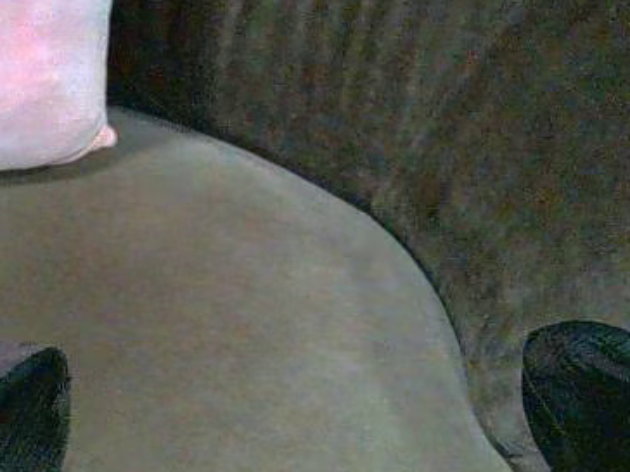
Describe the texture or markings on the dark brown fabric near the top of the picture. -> Soft, faint vertical streaks or folds
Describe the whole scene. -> A smooth, greyish-beige cushioned surface with a curved edge fills the lower left and middle, next to darker brown, plush-looking fabric. Part of a soft, pale item rests at the upper left. Two dark, rounded gripper tips poke in at the lower left and lower right edges.
Distance of the seat at (212, 389) from the lens? Roughly is fine. -> 45 cm
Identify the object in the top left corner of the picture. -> It looks like the corner of a pale pink and white pillow or cushion.
